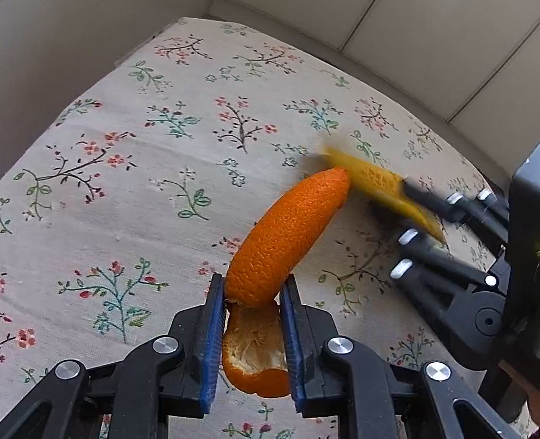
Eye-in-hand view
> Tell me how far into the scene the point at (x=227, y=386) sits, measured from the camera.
Approximately 15.0 cm.
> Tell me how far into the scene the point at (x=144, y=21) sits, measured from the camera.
Approximately 48.5 cm.
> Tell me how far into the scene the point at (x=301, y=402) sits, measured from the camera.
Approximately 6.6 cm.
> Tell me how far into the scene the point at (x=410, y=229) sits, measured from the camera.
Approximately 21.1 cm.
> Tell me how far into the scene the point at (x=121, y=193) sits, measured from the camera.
Approximately 17.3 cm.
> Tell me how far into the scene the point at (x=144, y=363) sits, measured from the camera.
Approximately 6.8 cm.
